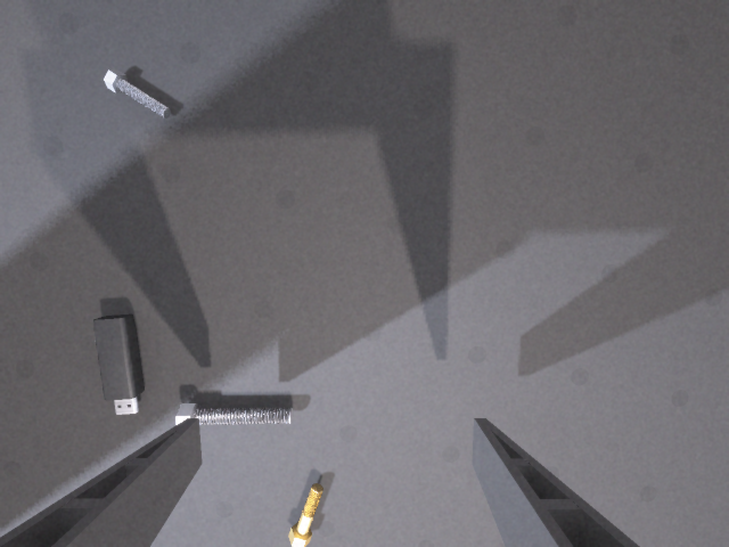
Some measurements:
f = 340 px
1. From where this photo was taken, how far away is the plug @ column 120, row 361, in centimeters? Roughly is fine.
13 cm
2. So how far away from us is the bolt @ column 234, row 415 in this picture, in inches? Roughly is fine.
5 in
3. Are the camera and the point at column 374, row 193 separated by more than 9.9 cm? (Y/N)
Y
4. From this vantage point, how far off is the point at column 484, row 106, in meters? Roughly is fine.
0.13 m
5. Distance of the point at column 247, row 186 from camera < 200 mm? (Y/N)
Y
